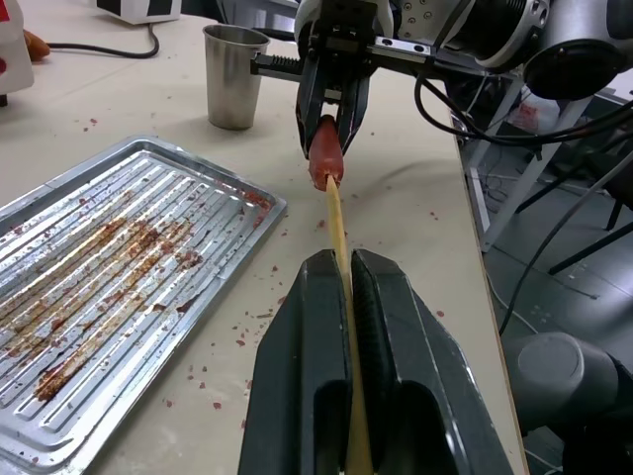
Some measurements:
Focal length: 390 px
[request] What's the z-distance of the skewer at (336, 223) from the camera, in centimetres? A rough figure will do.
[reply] I'd say 14 centimetres.
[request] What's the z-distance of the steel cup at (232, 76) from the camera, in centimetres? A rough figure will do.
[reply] I'd say 36 centimetres.
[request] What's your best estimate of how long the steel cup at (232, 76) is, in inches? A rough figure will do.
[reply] Maybe 4 inches.
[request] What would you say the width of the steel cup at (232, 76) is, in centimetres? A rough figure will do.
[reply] Just about 5 centimetres.
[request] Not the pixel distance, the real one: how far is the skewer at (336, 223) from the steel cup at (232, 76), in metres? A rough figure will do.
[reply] 0.28 metres
